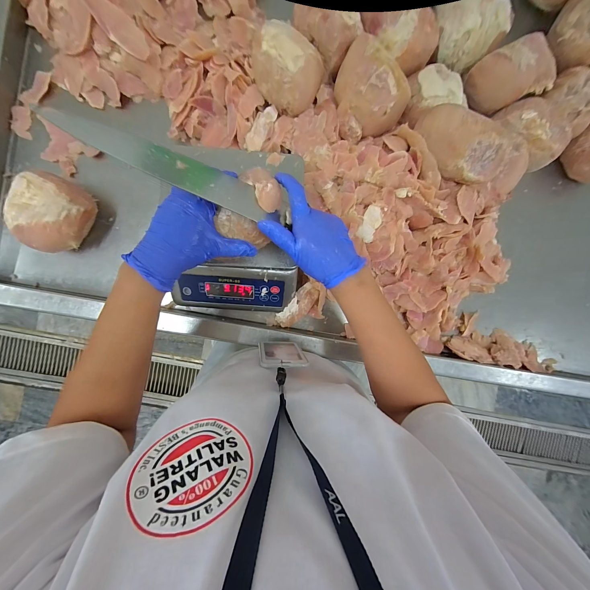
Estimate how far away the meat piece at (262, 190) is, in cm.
32.3
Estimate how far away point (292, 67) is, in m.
0.41
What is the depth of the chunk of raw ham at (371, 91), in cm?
45.1
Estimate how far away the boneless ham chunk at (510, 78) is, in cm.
49.9
